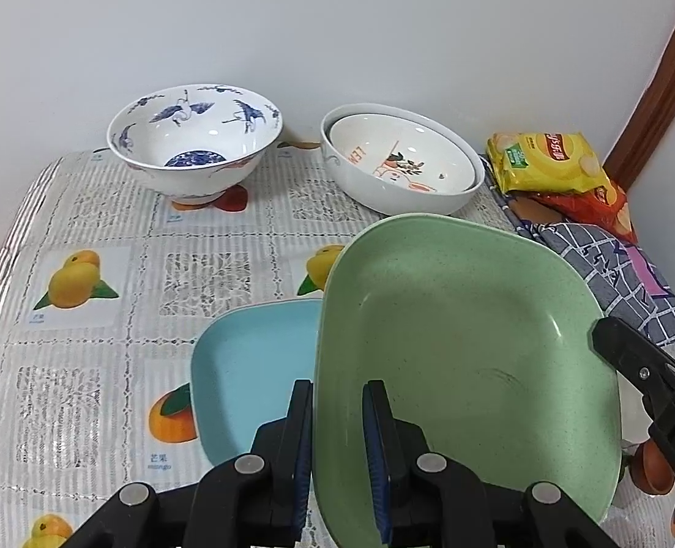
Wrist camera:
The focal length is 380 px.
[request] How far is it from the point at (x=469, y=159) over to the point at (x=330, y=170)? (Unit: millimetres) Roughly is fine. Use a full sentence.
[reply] The Euclidean distance from the point at (x=469, y=159) to the point at (x=330, y=170) measures 183 millimetres.
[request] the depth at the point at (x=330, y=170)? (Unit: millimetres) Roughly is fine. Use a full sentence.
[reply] The camera sees the point at (x=330, y=170) at a depth of 390 millimetres.
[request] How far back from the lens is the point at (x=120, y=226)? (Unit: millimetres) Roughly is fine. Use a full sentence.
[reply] The distance from the camera to the point at (x=120, y=226) is 337 millimetres.
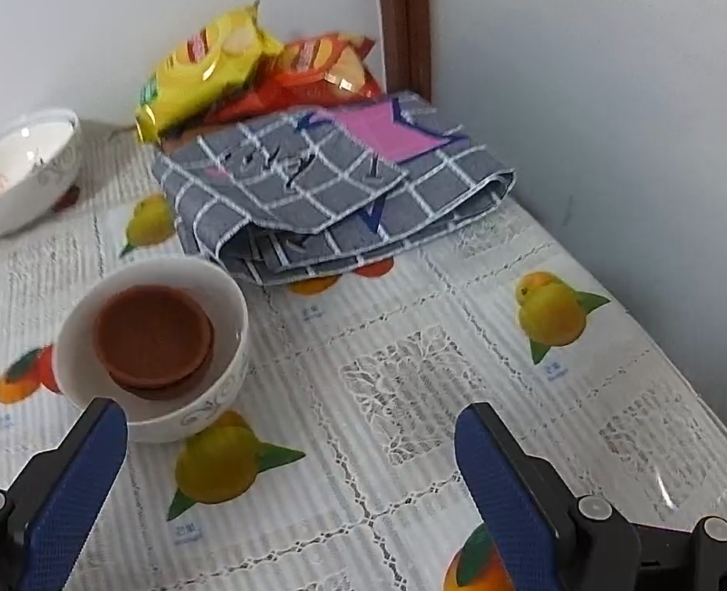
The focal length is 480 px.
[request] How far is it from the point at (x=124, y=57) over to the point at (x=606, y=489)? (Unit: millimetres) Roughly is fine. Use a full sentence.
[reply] The Euclidean distance from the point at (x=124, y=57) to the point at (x=606, y=489) measures 651 millimetres.
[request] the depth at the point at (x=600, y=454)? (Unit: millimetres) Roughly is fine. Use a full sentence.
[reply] The camera sees the point at (x=600, y=454) at a depth of 261 millimetres.
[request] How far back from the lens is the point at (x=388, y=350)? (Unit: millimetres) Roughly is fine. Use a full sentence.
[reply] The distance from the camera to the point at (x=388, y=350) is 316 millimetres.
